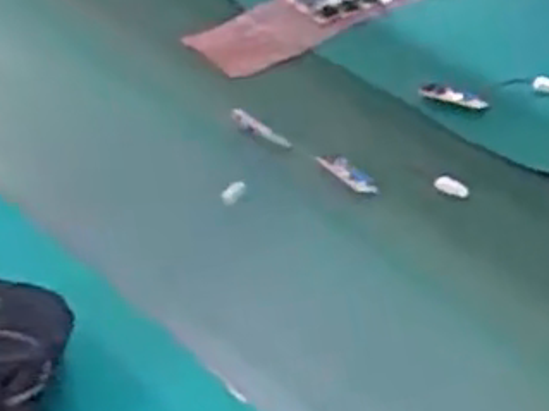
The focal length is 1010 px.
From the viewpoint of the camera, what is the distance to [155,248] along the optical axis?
1058 millimetres

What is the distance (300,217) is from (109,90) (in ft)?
0.886

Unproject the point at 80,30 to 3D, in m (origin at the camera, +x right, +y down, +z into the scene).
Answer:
(-0.191, -0.179, 1.145)

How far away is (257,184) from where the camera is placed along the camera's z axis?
0.979 m

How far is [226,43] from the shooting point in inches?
42.56

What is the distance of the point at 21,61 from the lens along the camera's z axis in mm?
1118

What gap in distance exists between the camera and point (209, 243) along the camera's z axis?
102.5cm

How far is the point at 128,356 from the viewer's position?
2.274 ft

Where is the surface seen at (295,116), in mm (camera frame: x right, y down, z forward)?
(24, -88, 1032)

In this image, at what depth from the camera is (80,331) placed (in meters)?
0.702

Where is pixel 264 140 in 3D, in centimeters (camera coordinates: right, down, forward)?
(-0.6, -6.0, 97.5)

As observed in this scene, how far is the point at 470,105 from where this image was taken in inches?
36.84

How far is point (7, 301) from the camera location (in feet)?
2.385
